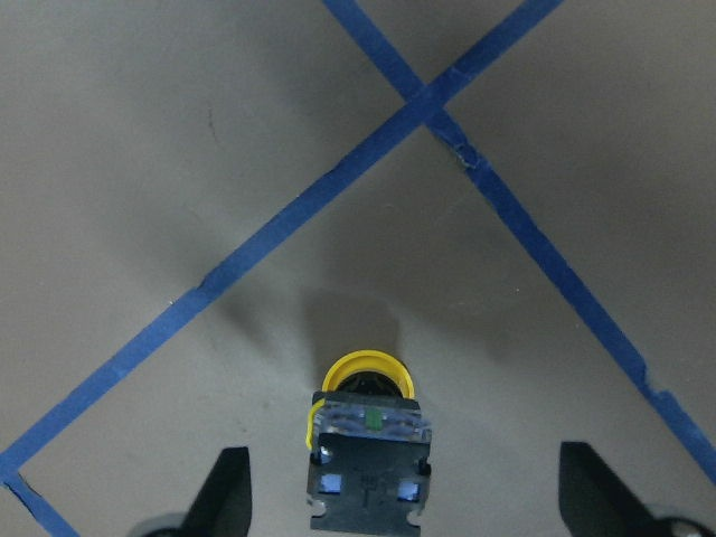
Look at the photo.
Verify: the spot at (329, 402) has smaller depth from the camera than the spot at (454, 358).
yes

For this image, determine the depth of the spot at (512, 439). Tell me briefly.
Maybe 23.2 centimeters.

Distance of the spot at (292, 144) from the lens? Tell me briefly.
Around 21.1 centimeters.

